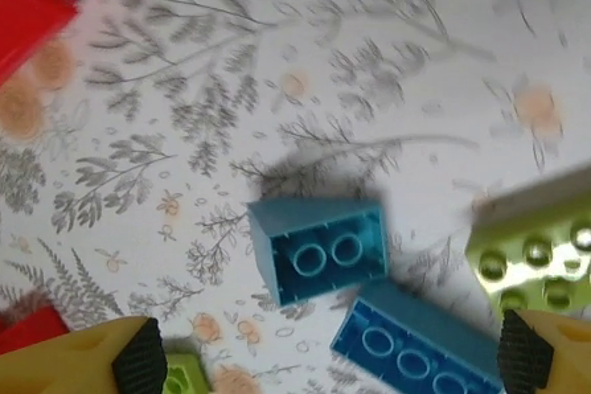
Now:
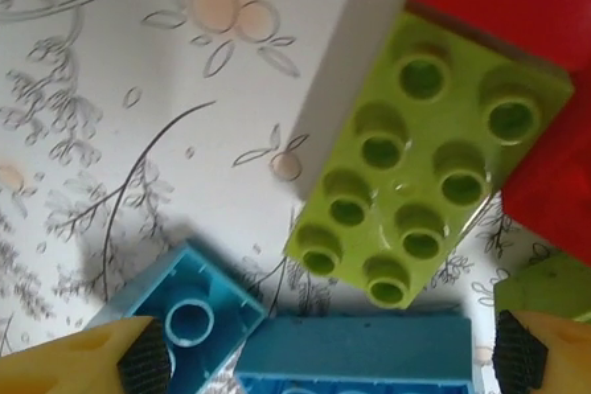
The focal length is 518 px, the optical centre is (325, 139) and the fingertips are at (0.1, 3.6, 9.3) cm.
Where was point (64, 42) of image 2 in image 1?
[424, 54]
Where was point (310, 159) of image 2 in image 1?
[501, 211]
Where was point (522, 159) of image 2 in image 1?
out of view
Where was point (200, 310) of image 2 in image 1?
[351, 246]
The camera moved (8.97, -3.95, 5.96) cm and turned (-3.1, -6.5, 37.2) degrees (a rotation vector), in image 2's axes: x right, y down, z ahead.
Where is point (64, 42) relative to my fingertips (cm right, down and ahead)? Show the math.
Same point in image 1: (424, 54)
Lens distortion: small
With the camera's turn undone = (424, 54) rotated by (3.1, 6.5, -37.2) degrees = (400, -38)
Parallax in x = 400 - 64 = 336 px
Pixels from centre = 400 - 325 = 75 px
Depth = (focal length × move right - pixels from centre × move ahead) / parallax = (518 × 8.97 - 75 × 5.96) / 336 = (4646.46 - 447) / 336 = 4199.46 / 336 = 12.5 cm
Right of the camera = (x - centre x) × depth / focal length = (64 - 325) × 12.5 / 518 = -6.3 cm
Down from the camera = (y - centre y) × depth / focal length = (42 - 139) × 12.5 / 518 = -2.3 cm
From the fingertips = (right, down, depth) - fingertips = (-6.3, -2.3, 12.5) - (0.1, 3.6, 9.3) = (-6.4, -5.9, 3.2) cm
Is that point where the fingertips would close? no
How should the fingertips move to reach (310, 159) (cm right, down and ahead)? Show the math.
Same point in image 1: (501, 211)
Lens distortion: small
With the camera's turn undone = (501, 211) rotated by (3.1, 6.5, -37.2) degrees = (565, 42)
Parallax in x = 565 - 310 = 255 px
Pixels from centre = 565 - 325 = 240 px
Depth = (focal length × move right - pixels from centre × move ahead) / parallax = (518 × 8.97 - 240 × 5.96) / 255 = (4646.46 - 1430.4) / 255 = 3216.06 / 255 = 12.6 cm
Right of the camera = (x - centre x) × depth / focal length = (310 - 325) × 12.6 / 518 = -0.4 cm
Down from the camera = (y - centre y) × depth / focal length = (159 - 139) × 12.6 / 518 = 0.5 cm
From the fingertips = (right, down, depth) - fingertips = (-0.4, 0.5, 12.6) - (0.1, 3.6, 9.3) = (-0.5, -3.1, 3.3) cm
Is that point where the fingertips would close? no
